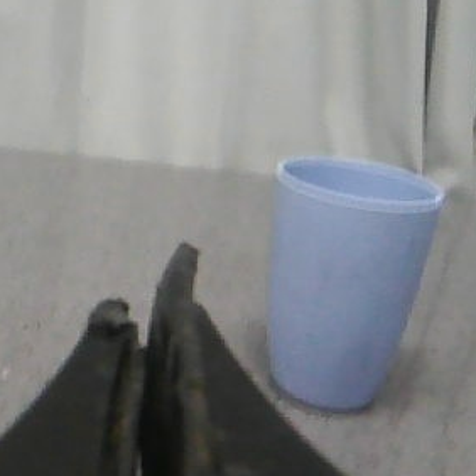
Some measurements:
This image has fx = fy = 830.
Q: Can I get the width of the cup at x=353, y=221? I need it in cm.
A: 6.7 cm
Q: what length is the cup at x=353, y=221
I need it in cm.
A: 12.6 cm
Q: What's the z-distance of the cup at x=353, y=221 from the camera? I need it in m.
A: 0.365 m
